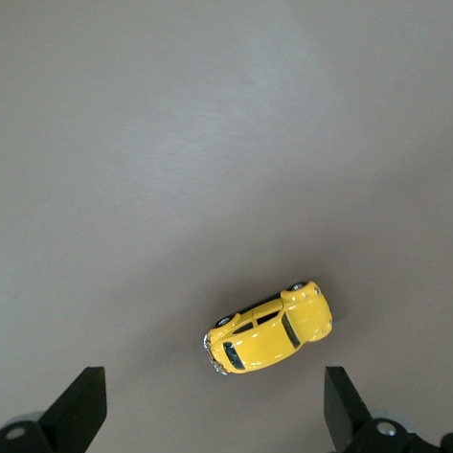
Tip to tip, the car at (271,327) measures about 109 mm.
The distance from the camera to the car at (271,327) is 288 mm.
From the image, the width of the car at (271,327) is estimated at 47 mm.
